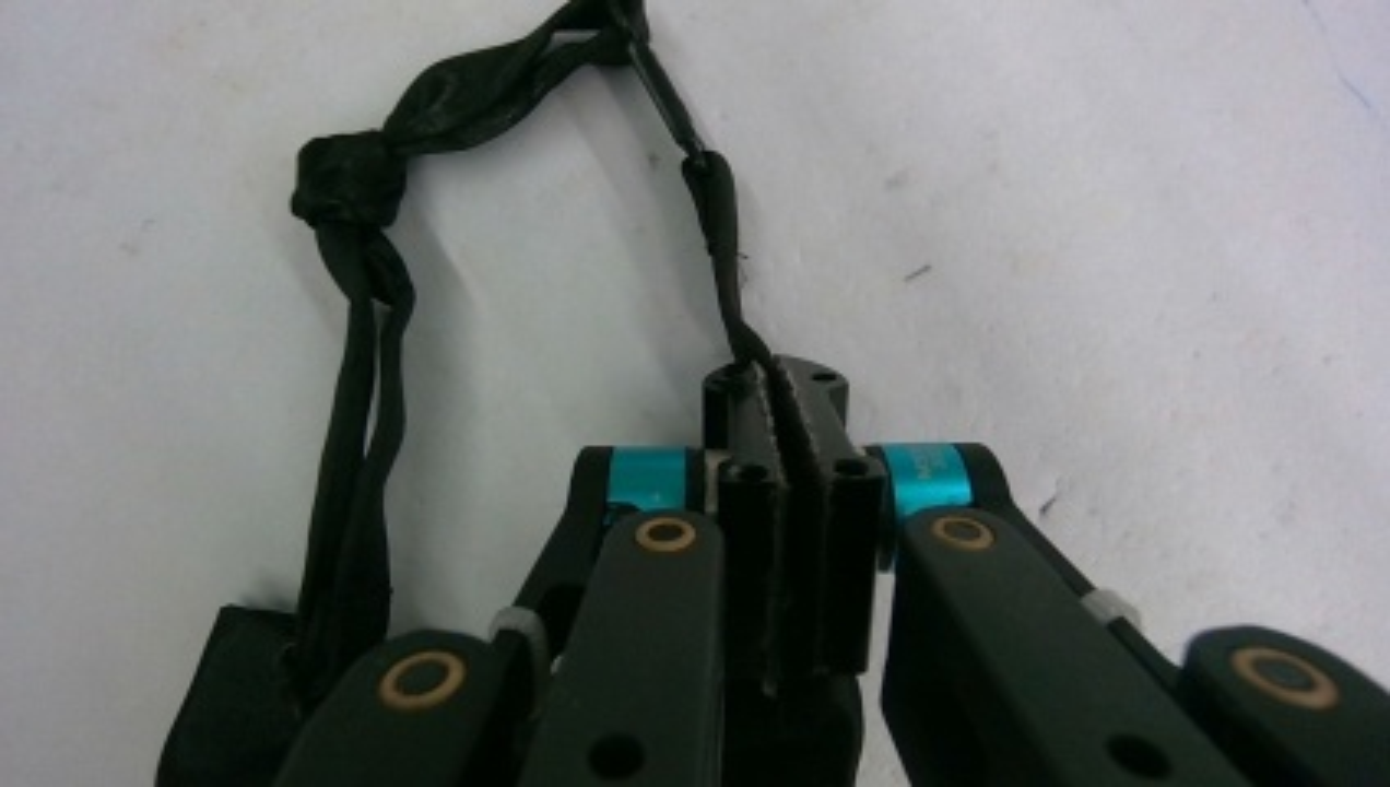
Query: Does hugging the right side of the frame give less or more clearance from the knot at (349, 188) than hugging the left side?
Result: More
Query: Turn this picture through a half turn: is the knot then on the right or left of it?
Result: Right
